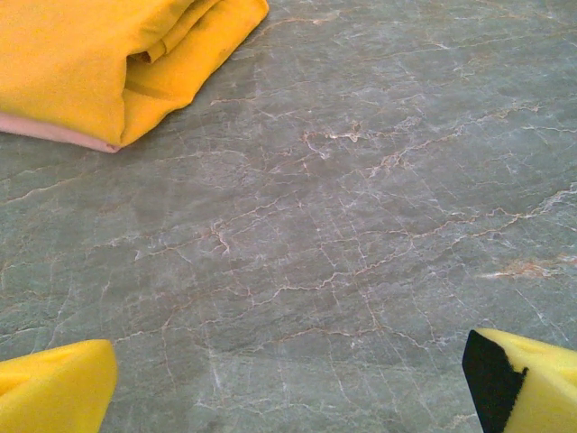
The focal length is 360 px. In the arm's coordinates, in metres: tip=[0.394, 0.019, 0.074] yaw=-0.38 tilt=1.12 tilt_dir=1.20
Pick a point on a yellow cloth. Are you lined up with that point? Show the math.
Yellow cloth: at (96, 68)
Spot straight below the gripper: (294, 399)
Offset right in the picture ≈ -0.113 m
Offset up in the picture ≈ 0.166 m
Picture right, in the arm's axes = (cos(yaw), sin(yaw)) = (cos(-0.38), sin(-0.38)) = (0.929, -0.371)
Picture up, in the arm's axes = (-sin(yaw), cos(yaw)) = (0.371, 0.929)
Move = offset right * picture right + offset up * picture up = -0.113 * (0.929, -0.371) + 0.166 * (0.371, 0.929) = (-0.043, 0.196) m
Goal = tip + move = (0.394, 0.019) + (-0.043, 0.196) = (0.351, 0.215) m
Length of the move = sqrt((-0.043)^2 + 0.196^2) = 0.201 m
Lined up (within 0.02 m)? 0.201 >= 0.02, so no
